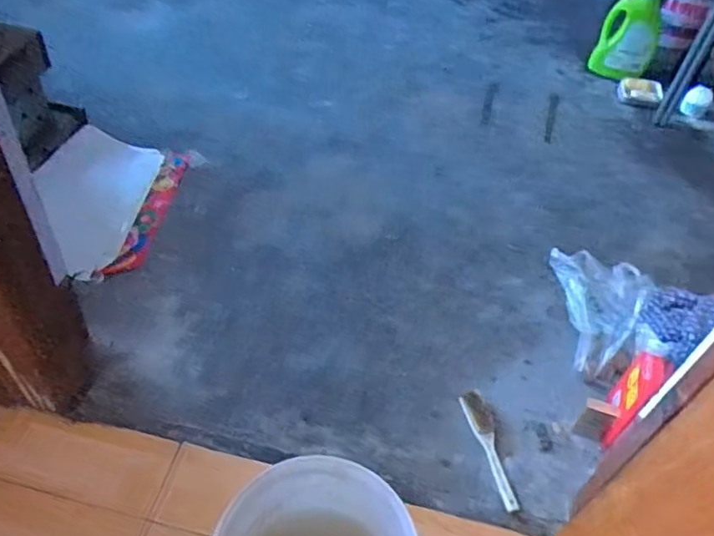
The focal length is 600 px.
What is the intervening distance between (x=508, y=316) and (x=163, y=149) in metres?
0.93

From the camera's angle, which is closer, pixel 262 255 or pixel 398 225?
pixel 262 255

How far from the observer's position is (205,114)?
5.589ft

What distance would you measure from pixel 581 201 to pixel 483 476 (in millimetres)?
863

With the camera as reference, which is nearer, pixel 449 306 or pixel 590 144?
pixel 449 306

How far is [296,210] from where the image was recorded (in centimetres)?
154.7

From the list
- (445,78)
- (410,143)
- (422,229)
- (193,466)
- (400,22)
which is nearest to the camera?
(193,466)

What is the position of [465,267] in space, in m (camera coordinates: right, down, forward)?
(0.256, -0.001, 1.426)

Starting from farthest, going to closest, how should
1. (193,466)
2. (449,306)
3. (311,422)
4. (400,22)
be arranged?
(400,22), (449,306), (311,422), (193,466)

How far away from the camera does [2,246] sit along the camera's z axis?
798 millimetres

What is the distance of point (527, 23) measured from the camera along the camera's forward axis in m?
2.20

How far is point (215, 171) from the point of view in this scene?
153.1cm

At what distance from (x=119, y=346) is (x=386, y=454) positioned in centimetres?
55.4

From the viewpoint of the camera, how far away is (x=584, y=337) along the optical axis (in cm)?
120.5

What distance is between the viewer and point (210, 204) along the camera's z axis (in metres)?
1.47

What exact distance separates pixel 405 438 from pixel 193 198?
765 millimetres

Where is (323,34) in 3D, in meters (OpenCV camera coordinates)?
(-0.120, -0.835, 2.152)

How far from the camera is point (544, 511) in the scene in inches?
40.06

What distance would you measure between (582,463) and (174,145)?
3.815ft

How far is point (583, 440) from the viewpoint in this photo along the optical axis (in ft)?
3.62

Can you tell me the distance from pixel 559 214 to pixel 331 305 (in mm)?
669

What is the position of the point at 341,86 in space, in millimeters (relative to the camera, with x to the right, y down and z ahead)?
(-51, -575, 1904)

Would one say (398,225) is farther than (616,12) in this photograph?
No
